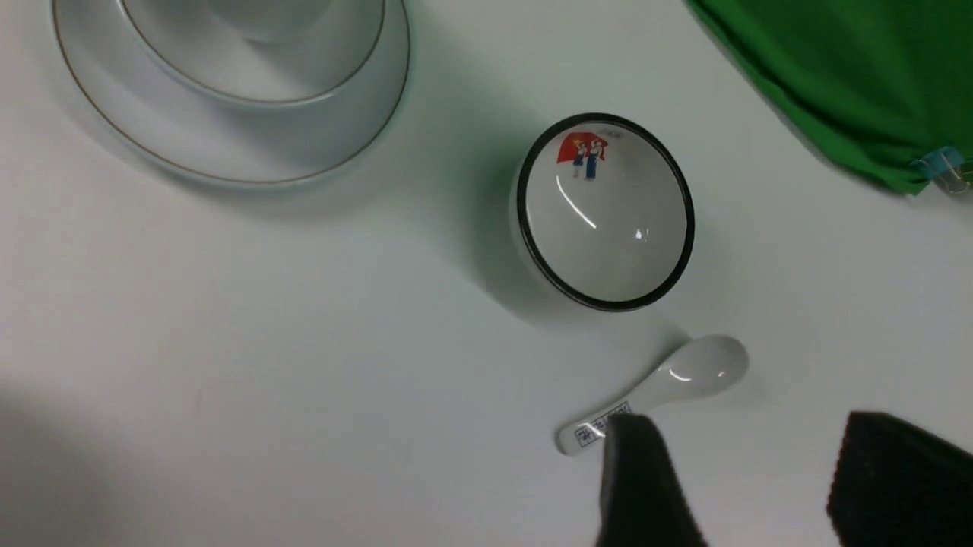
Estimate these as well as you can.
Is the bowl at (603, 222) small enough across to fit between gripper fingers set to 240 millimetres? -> Yes.
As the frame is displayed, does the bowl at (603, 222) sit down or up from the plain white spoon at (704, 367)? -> up
